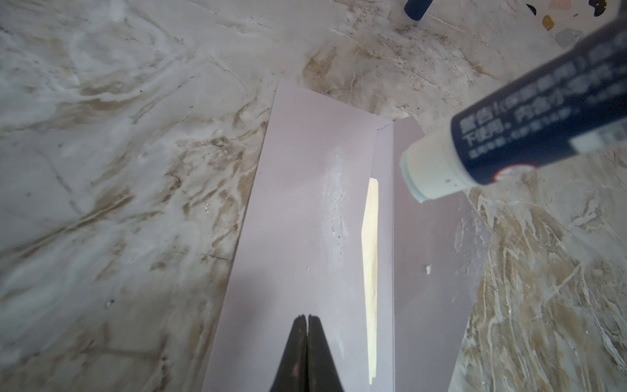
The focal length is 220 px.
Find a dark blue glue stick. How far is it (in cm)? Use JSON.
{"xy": [508, 136], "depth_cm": 6.0}
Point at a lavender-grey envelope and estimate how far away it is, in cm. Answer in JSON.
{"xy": [305, 220], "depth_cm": 15.3}
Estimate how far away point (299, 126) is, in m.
0.176
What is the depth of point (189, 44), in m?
0.170
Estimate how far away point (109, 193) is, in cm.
12.5
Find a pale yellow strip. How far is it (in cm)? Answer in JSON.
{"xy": [371, 254], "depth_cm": 16.0}
